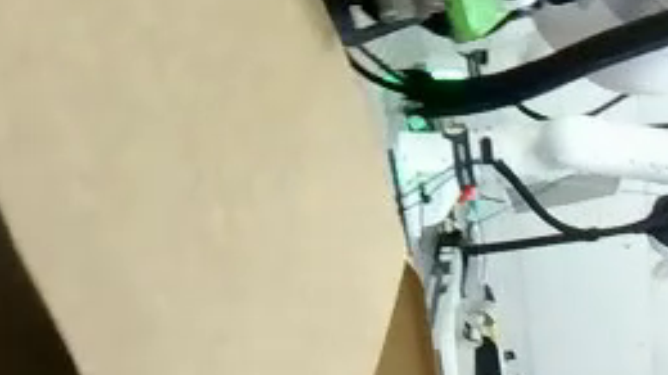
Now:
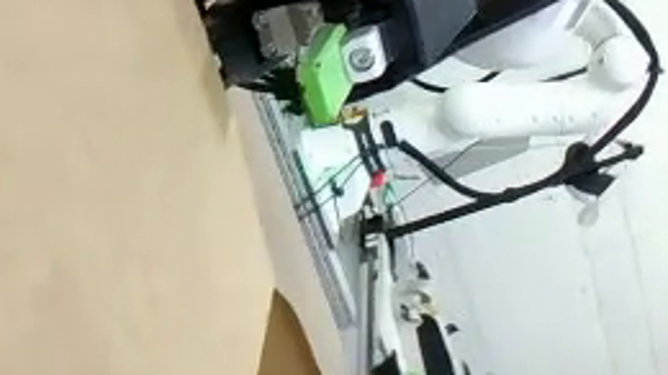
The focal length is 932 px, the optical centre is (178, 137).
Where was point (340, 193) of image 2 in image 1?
[427, 201]
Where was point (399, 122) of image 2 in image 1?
[498, 141]
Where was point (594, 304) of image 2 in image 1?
[649, 360]
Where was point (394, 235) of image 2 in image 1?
[469, 252]
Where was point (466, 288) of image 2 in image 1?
[528, 320]
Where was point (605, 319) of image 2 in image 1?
out of view
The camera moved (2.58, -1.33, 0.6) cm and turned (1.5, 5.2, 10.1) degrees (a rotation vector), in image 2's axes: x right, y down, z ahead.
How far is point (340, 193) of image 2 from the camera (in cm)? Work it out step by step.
Same point in image 1: (427, 201)
Lens distortion: small
With the camera's turn undone = (427, 201) rotated by (-1.5, -5.2, -10.1) degrees = (348, 187)
Shift in x = 348 - 340 = 8 px, too small to triangulate
Depth by eye ≈ 181.5 cm
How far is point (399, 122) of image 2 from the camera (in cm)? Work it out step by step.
Same point in image 1: (498, 141)
Lens distortion: too large to triangulate
Depth by eye ≈ 186.7 cm
